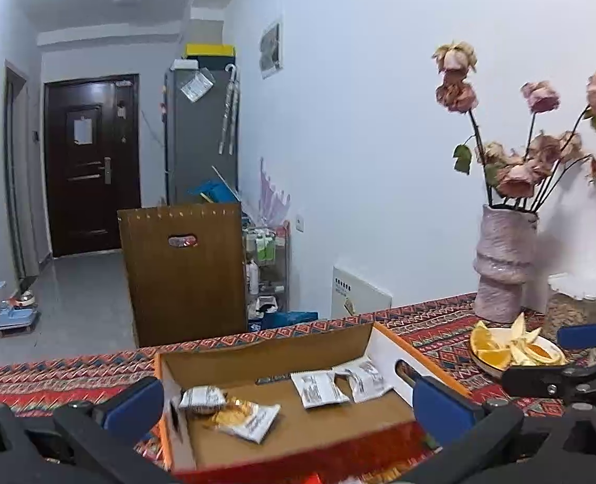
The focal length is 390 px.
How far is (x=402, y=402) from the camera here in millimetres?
487

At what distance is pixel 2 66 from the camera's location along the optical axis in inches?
91.30

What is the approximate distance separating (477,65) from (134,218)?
108.0 centimetres

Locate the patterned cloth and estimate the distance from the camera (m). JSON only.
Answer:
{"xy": [30, 380], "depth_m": 0.484}

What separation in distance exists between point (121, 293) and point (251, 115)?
175.1cm

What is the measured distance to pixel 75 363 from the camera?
554 millimetres

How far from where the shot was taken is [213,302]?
122.6cm

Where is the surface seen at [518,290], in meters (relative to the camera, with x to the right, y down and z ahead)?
(0.462, 0.091, 0.724)

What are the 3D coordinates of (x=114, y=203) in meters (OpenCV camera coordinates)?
(-2.162, -0.494, 4.287)

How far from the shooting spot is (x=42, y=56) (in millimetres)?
3521

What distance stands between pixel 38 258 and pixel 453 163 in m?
4.144

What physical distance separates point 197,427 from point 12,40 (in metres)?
3.793

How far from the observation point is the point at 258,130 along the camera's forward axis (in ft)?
8.364

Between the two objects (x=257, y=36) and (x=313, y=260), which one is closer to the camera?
(x=313, y=260)

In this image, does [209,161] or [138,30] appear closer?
[209,161]

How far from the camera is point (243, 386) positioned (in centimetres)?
52.2

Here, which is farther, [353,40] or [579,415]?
[353,40]

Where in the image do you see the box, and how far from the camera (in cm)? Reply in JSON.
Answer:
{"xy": [390, 356], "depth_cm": 53.4}

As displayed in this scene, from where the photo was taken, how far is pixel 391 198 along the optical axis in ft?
4.352
